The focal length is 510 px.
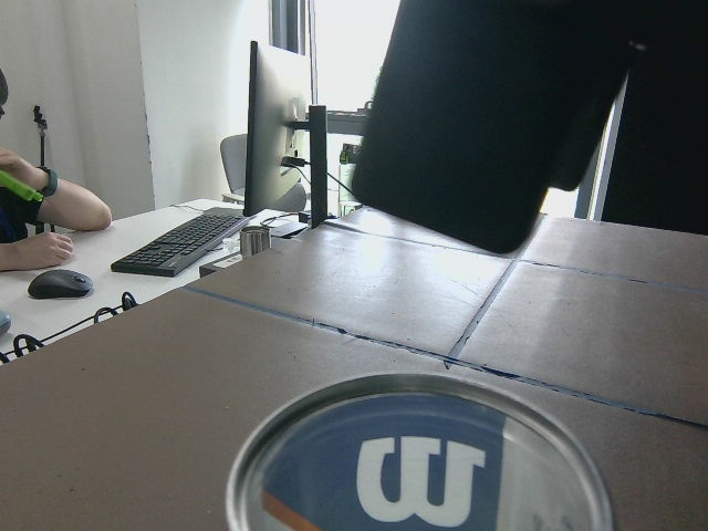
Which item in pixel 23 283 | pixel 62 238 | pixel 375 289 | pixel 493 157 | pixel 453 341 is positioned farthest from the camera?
pixel 62 238

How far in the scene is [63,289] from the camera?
921mm

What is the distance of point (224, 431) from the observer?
444 millimetres

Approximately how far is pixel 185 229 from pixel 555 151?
127.0 centimetres

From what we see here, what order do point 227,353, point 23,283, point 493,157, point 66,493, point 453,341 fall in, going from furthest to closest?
point 23,283 → point 453,341 → point 227,353 → point 66,493 → point 493,157

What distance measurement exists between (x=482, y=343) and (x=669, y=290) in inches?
15.21

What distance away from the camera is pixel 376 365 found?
0.555 metres

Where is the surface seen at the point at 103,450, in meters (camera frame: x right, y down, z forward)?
(-0.203, 0.148, 0.416)

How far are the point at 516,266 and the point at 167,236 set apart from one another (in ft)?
2.642

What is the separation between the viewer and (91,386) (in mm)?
499

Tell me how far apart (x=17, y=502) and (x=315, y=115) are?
3.182 feet

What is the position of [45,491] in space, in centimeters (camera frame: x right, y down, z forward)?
(-22.5, 16.3, 37.3)

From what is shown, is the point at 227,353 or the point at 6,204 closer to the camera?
the point at 227,353

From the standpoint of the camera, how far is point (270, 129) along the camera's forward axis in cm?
103.5

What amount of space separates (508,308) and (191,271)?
0.657 meters

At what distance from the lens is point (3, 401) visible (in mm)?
473

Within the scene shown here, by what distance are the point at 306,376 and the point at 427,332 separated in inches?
6.91

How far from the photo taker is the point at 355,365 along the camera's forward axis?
0.554m

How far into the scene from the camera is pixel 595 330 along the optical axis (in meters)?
0.654

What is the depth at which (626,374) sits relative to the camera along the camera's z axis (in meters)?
0.554

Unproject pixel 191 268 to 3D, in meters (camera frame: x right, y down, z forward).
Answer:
(-0.344, -0.001, 1.089)

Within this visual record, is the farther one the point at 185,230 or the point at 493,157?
the point at 185,230

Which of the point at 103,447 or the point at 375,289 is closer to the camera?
the point at 103,447
